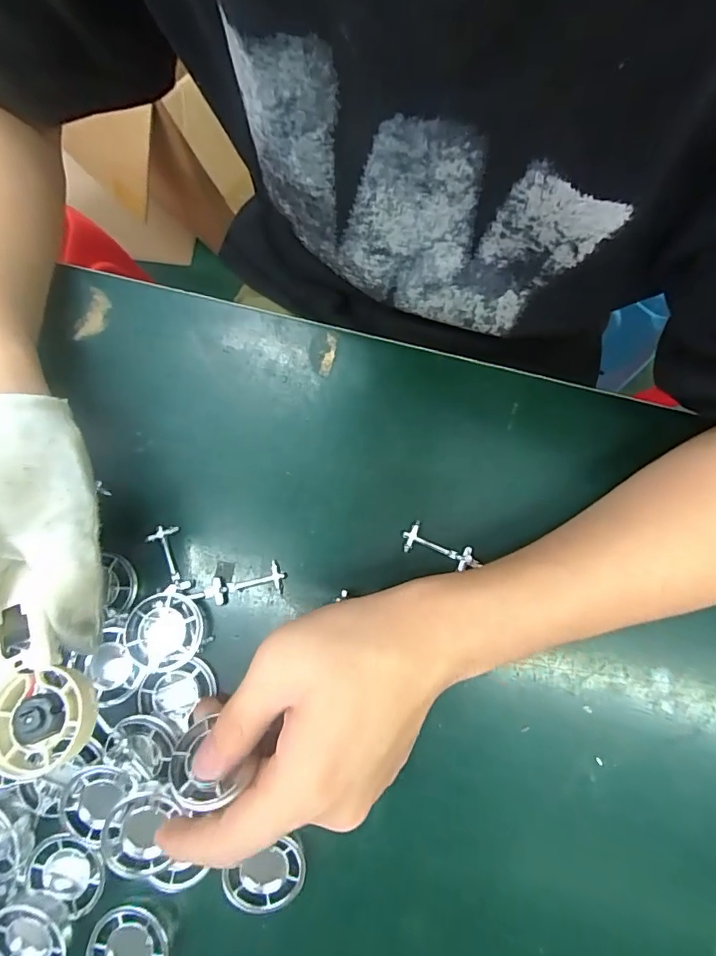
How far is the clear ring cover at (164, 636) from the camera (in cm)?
25.1
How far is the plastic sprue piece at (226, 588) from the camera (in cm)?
26.2
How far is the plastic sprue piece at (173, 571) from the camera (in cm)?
26.6
